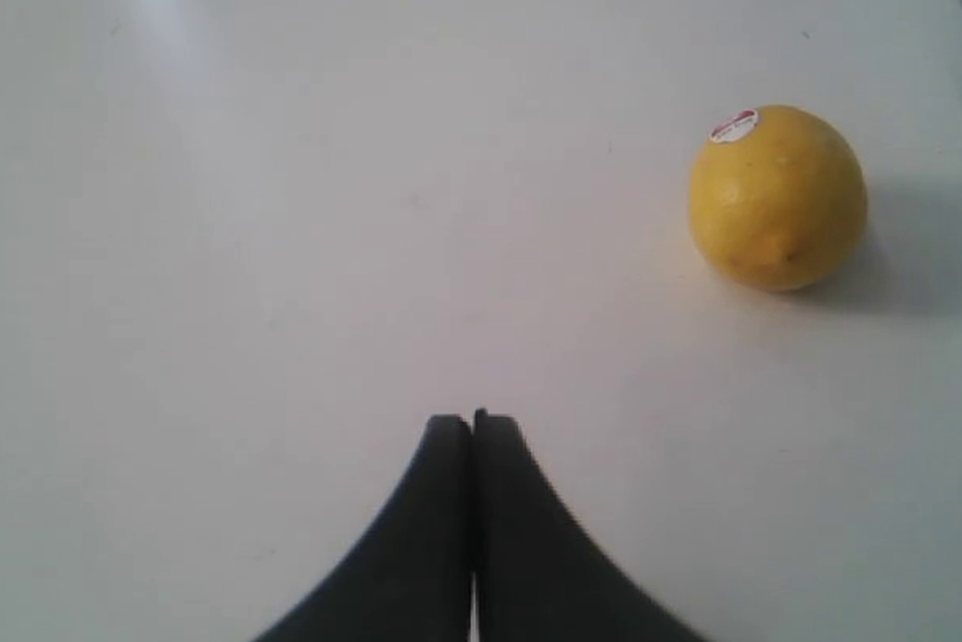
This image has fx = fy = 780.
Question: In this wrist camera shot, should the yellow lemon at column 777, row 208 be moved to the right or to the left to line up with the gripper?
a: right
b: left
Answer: b

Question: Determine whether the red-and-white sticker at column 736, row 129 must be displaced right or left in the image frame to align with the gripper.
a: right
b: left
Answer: b

